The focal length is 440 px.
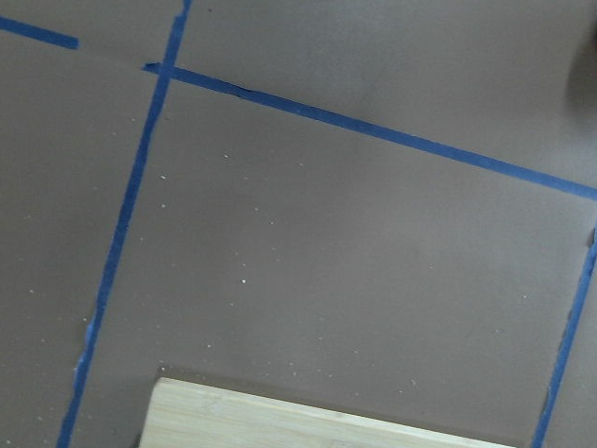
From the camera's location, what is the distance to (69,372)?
1.195 ft

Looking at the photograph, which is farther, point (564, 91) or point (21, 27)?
point (564, 91)

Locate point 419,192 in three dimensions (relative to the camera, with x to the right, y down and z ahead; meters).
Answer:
(0.105, -0.027, 0.378)

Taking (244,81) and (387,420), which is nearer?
(244,81)

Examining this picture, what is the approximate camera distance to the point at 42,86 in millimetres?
352

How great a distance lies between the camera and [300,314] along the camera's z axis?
1.235ft

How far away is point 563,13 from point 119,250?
1.424 feet

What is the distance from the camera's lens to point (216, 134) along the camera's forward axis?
364 mm

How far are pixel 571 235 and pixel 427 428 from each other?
21.6cm

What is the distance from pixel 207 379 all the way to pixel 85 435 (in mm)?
111

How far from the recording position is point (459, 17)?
1.226 ft

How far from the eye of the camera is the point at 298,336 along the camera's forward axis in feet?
1.236

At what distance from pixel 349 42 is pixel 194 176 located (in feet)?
0.568

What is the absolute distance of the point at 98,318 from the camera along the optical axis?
14.33 inches

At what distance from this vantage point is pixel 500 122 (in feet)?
1.248

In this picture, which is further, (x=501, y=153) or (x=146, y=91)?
(x=501, y=153)

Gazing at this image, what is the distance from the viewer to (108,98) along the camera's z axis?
1.168ft

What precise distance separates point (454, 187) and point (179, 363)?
28.1 centimetres

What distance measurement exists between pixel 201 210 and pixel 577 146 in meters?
0.335

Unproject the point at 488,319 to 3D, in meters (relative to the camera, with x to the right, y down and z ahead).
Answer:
(0.169, 0.085, 0.388)

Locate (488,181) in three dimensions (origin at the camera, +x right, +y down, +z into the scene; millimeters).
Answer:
(167, -37, 382)
